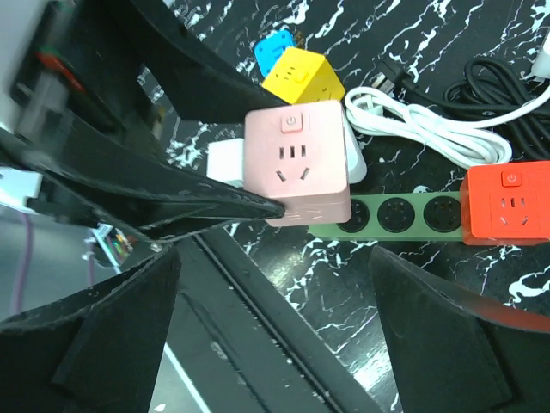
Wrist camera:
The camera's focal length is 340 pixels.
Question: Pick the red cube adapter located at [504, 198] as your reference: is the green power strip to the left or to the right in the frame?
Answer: Left

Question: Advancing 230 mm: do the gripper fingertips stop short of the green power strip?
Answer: Nope

